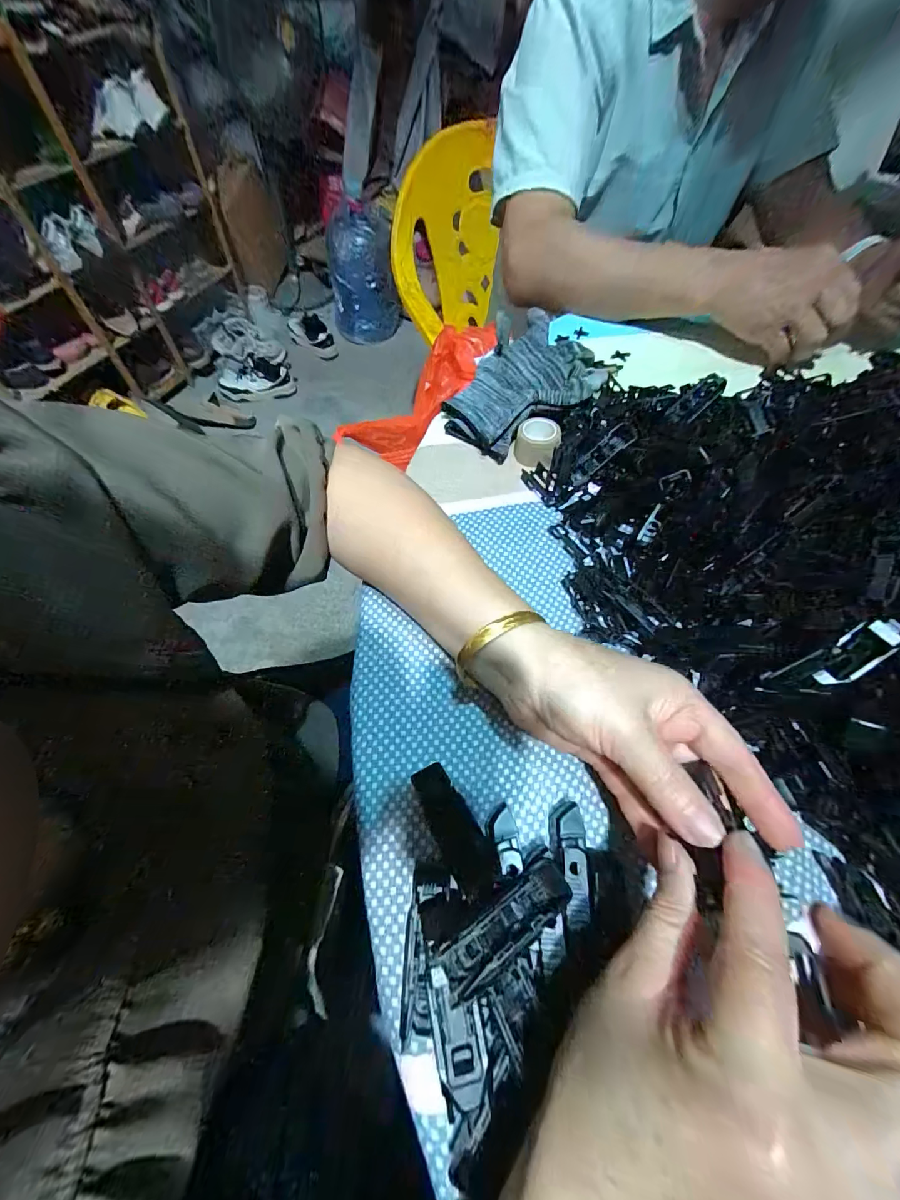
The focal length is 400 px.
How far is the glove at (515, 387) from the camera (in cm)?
36.8
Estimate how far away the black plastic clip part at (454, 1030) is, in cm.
16.6
